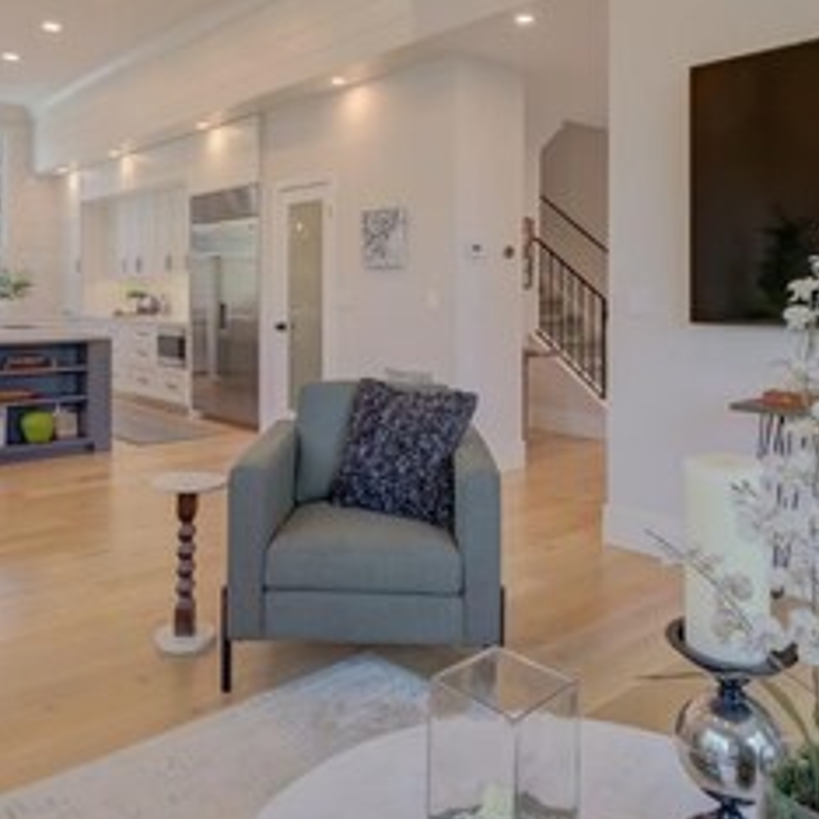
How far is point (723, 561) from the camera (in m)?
1.16
